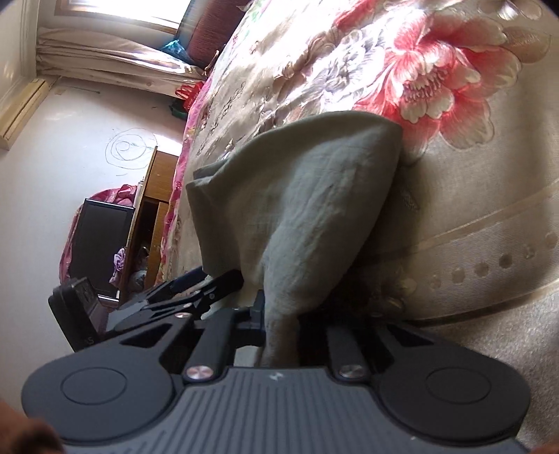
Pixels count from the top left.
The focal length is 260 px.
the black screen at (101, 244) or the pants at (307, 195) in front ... pants
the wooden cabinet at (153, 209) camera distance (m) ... 1.423
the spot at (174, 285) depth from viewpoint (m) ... 0.297
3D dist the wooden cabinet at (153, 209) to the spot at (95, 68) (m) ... 1.742
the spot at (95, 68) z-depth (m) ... 1.646
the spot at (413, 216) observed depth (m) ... 0.099
